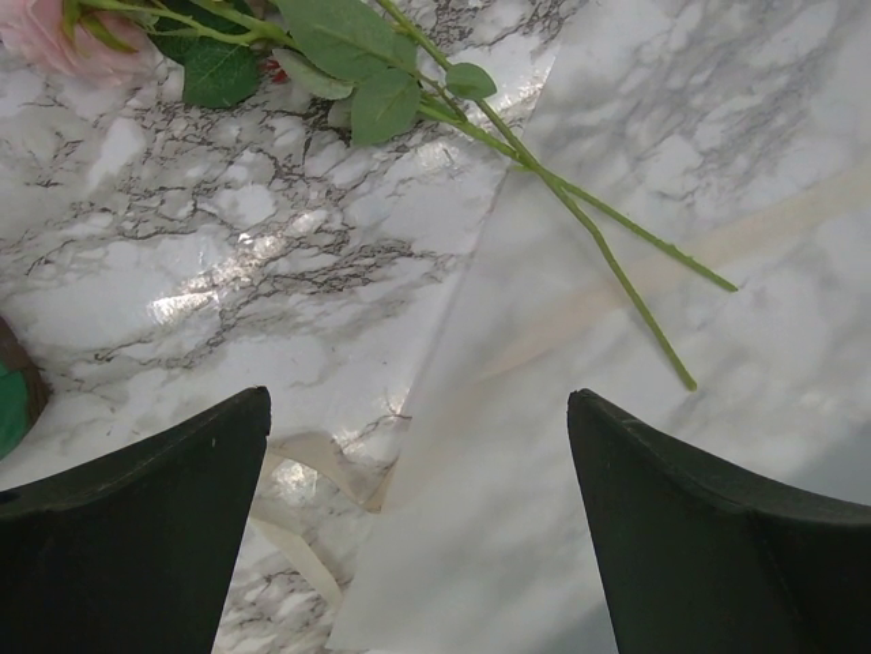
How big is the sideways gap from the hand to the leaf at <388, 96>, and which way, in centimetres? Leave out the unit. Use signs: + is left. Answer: 1.9
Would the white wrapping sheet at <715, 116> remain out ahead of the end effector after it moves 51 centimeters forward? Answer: No.
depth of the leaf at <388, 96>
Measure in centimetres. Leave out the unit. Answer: 26.4
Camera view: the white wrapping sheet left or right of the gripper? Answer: right
